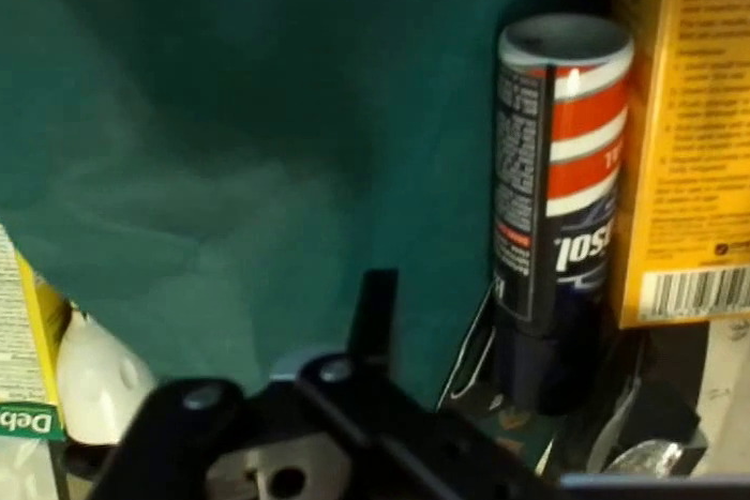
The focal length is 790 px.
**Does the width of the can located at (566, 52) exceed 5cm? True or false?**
False.

